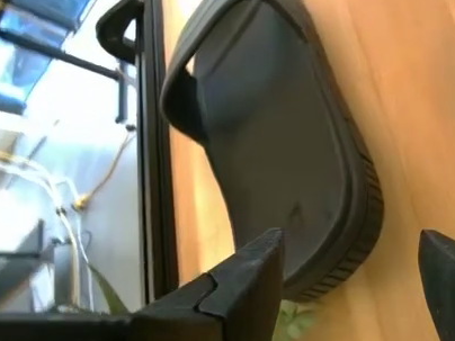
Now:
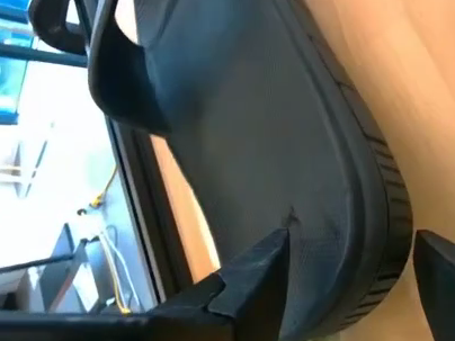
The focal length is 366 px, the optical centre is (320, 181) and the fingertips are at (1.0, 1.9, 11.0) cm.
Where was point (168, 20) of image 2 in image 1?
[221, 62]
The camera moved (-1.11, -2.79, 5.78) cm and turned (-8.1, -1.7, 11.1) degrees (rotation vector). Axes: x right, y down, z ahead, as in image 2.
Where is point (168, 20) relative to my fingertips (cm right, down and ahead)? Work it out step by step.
Match in image 1: (221, 62)
Lens distortion: too large to triangulate
Depth ≈ 20.1 cm
Right of the camera ≈ -8.5 cm
Down from the camera ≈ -8.9 cm
Offset = (right, down, depth) − fingertips = (-8.5, -8.9, 20.1) − (1.0, 1.9, 11.0) = (-9.5, -10.8, 9.1) cm
Between the fingers? no
